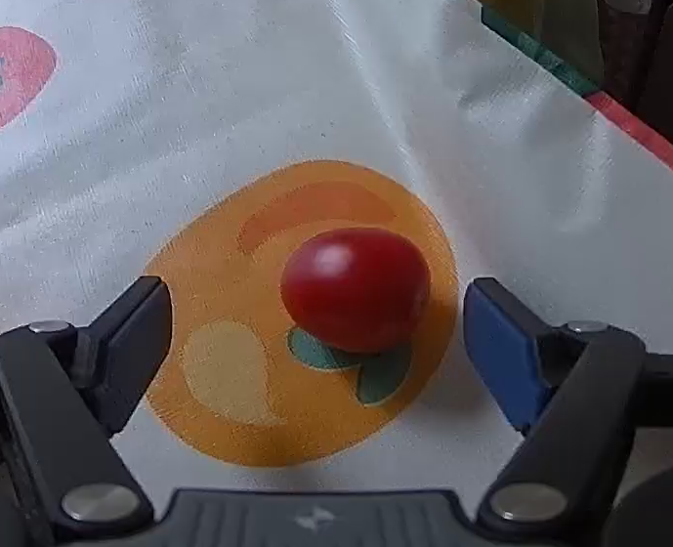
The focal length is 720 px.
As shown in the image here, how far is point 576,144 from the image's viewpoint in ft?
0.467

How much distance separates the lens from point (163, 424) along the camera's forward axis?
17.9cm

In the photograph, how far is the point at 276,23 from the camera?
0.246m

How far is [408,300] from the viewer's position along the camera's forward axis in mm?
169

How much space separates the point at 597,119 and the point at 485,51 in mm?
31

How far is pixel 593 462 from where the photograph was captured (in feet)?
0.227

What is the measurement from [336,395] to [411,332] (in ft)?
0.080

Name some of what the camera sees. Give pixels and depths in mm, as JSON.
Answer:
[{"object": "red cherry tomato", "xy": [357, 288], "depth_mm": 168}]

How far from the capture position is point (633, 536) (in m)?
0.057

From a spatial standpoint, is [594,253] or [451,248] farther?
[451,248]

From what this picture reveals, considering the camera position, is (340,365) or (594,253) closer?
(594,253)

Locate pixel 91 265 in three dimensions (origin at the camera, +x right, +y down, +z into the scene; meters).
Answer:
(-0.071, -0.001, 0.206)

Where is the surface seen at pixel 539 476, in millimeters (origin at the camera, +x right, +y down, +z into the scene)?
(20, 20, 68)

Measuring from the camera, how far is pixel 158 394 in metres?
0.184

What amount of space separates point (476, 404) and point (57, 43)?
205 mm

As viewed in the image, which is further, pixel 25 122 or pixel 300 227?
pixel 25 122

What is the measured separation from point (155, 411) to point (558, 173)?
11.3 cm

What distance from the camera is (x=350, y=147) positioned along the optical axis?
0.214 metres
